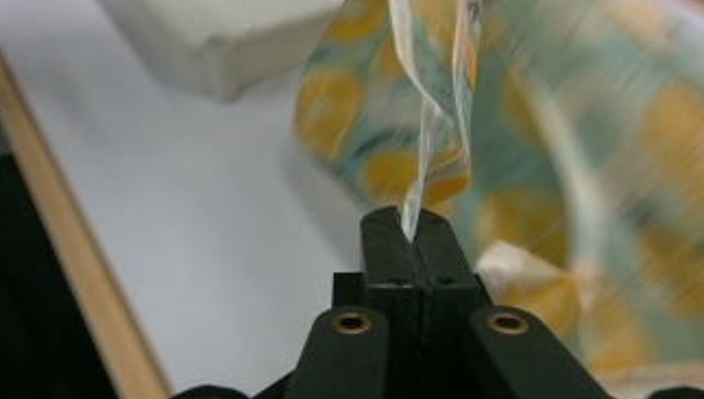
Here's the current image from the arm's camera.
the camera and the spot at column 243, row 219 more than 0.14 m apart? yes
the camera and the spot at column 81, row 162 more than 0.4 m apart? no
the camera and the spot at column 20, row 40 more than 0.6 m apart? no
